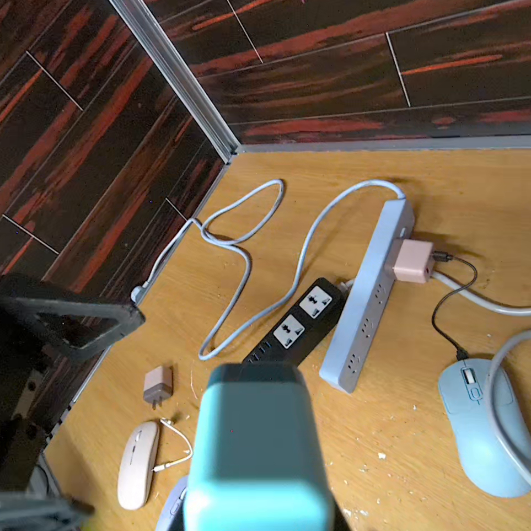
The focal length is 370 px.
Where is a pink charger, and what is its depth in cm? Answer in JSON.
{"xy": [412, 262], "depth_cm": 41.1}
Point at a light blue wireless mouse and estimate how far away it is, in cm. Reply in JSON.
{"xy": [479, 423], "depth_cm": 31.4}
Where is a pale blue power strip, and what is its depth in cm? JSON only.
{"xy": [371, 297], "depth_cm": 42.6}
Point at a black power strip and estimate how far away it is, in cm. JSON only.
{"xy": [298, 320], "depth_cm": 48.2}
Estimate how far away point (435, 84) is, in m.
0.482
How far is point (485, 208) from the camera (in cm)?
44.4
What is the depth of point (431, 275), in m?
0.435
